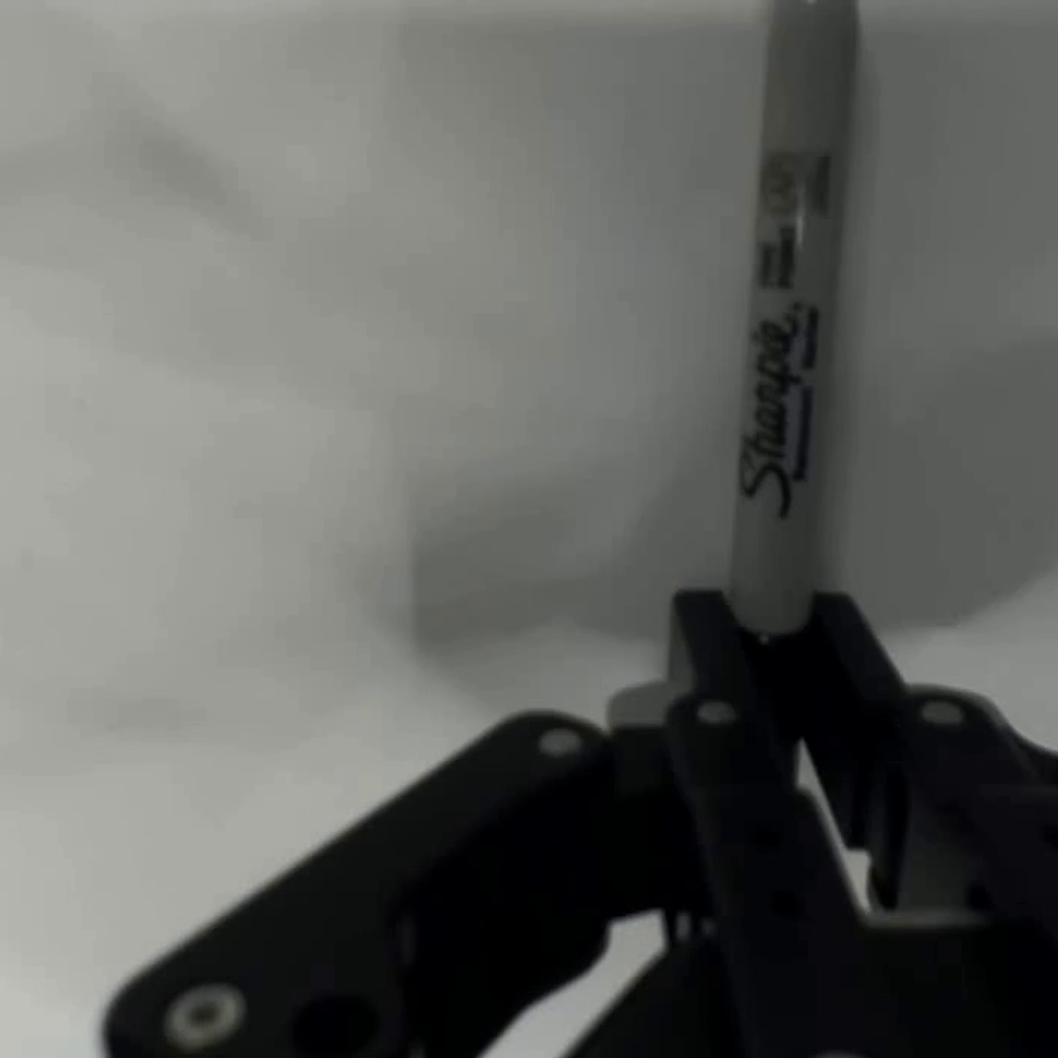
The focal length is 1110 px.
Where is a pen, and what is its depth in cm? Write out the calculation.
Location: (782, 442)
Edge pixels: (749, 314), (835, 320)
Size in pixels = sqrt((835 - 749)**2 + (320 - 314)**2) = 86 px
True size ~ 1.2 cm
Depth = focal length * true size / size in pixels = 1110 * 1.2 / 86 = 15.5 cm
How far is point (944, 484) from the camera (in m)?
0.170
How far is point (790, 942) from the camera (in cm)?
8.4
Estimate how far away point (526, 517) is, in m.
0.171
